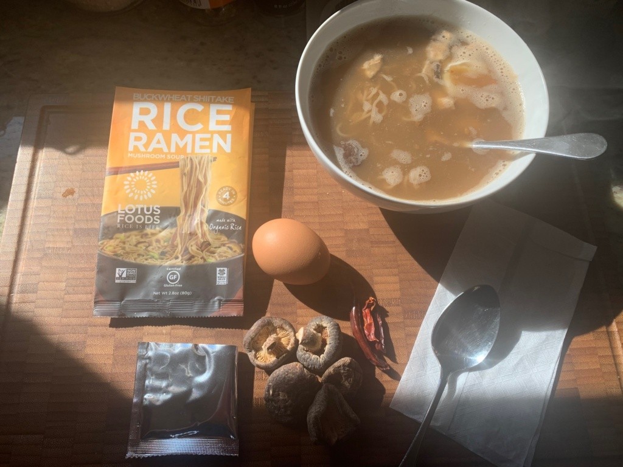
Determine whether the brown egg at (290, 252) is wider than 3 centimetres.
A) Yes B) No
A
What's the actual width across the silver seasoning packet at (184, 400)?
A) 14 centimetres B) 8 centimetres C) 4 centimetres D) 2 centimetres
B
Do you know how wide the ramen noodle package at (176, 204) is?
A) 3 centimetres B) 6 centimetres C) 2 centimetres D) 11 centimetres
D
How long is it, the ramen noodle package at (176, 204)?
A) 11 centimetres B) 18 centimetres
B
